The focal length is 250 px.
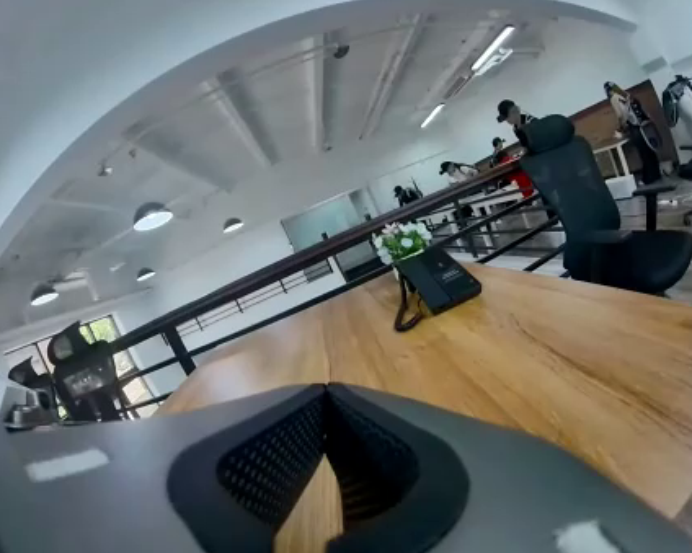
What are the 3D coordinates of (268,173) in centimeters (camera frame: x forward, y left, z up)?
(614.9, 208.9, 281.3)

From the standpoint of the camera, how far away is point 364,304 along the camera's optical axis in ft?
2.543

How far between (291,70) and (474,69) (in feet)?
10.506

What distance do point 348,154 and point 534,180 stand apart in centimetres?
609.2

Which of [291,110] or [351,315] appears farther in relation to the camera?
[291,110]

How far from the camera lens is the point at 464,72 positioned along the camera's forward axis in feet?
12.212

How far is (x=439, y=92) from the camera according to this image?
449.4cm

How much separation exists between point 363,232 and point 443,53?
187.60 inches

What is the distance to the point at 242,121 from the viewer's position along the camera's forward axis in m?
3.715

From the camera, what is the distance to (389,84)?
12.947 feet

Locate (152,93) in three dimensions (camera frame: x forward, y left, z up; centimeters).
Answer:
(90.0, 103.3, 99.8)

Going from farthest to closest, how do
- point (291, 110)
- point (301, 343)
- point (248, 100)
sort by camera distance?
point (291, 110)
point (248, 100)
point (301, 343)

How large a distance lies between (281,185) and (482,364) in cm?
676.9

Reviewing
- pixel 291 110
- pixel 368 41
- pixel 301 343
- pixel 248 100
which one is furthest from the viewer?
pixel 291 110

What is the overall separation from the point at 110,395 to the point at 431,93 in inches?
270.91

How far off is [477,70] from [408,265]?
506.4 cm

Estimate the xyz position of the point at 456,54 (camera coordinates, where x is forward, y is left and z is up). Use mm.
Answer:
(3448, -2154, 4108)

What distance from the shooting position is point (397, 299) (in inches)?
27.18

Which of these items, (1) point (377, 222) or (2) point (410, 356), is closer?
(2) point (410, 356)

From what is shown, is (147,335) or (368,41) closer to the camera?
(147,335)

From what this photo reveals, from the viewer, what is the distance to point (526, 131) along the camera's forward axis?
96.6 cm

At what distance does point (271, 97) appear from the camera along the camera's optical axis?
11.544ft

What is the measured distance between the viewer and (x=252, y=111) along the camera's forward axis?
3.672 m
